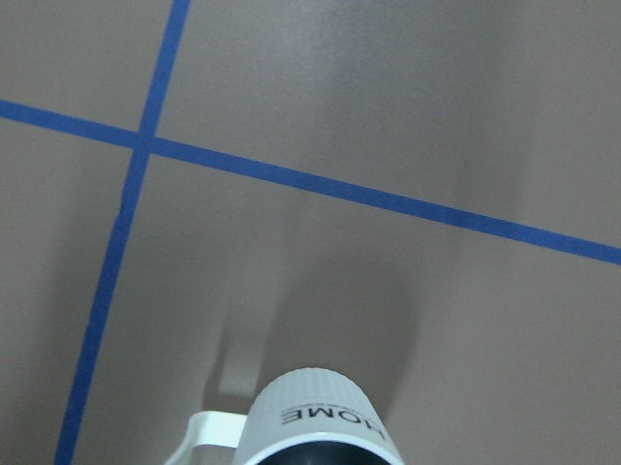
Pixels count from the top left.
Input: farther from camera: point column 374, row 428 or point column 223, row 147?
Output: point column 223, row 147
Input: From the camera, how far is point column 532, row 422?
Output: 0.270 meters
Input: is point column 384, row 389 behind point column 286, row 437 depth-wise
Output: yes
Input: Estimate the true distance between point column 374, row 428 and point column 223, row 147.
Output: 0.171 meters
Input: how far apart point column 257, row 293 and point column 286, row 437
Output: 0.098 meters
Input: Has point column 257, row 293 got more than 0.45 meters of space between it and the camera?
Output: no
